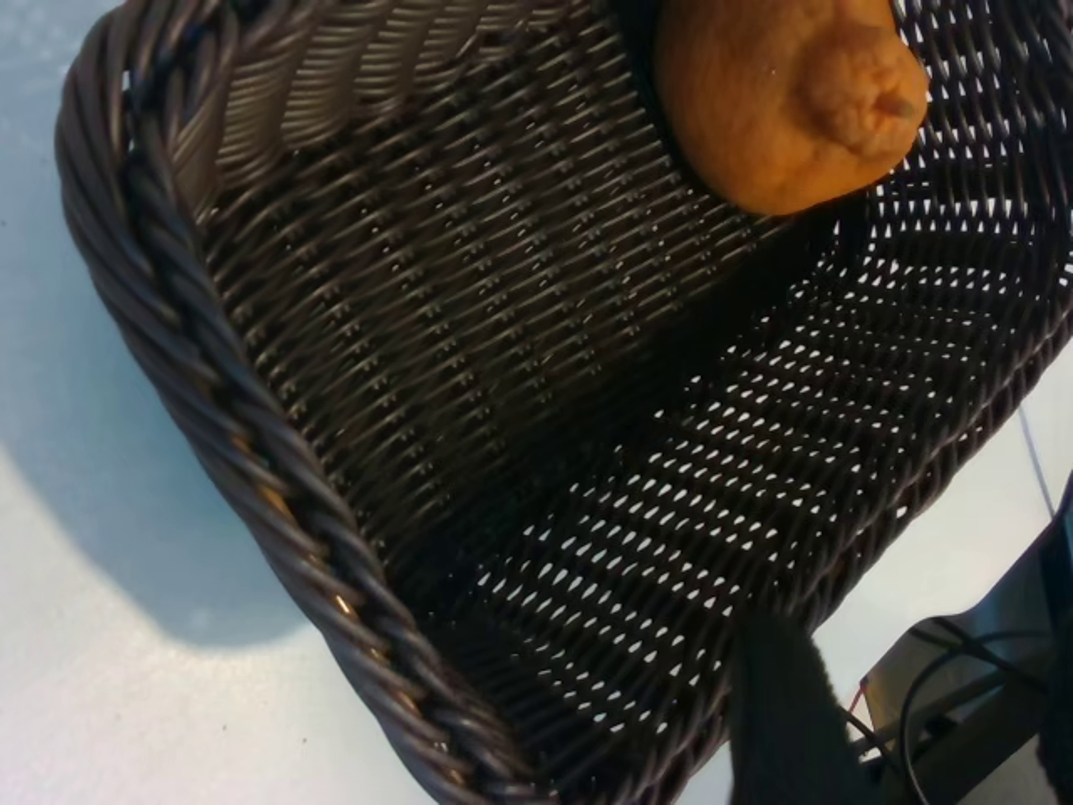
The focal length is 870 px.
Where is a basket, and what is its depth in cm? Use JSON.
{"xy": [183, 317], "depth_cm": 14.1}
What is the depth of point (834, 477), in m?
0.24
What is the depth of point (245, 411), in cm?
14.7
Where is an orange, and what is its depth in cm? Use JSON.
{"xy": [782, 93], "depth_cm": 22.8}
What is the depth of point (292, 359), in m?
0.22
